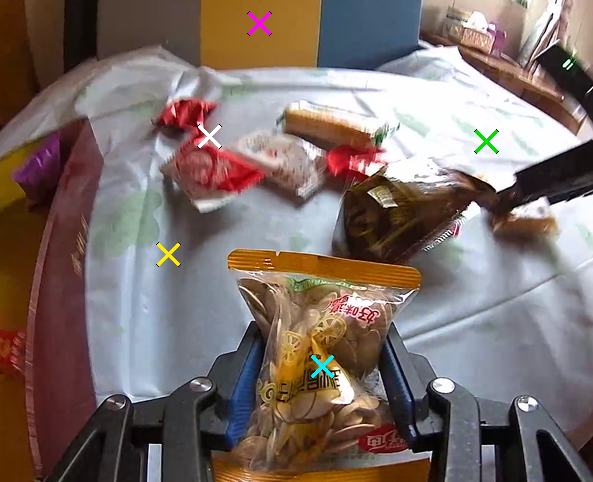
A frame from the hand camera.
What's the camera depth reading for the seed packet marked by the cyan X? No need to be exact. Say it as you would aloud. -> Eighty-nine millimetres.
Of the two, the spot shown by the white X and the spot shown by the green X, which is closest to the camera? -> The spot shown by the white X.
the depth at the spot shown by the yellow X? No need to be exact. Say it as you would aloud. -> One hundred seventy-two millimetres.
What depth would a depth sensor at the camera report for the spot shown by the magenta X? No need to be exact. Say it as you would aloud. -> Seven hundred thirty-two millimetres.
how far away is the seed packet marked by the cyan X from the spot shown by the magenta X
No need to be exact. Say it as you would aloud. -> Nine hundred sixty-seven millimetres.
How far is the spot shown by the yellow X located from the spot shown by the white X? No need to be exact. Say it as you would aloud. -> One hundred thirty-six millimetres.
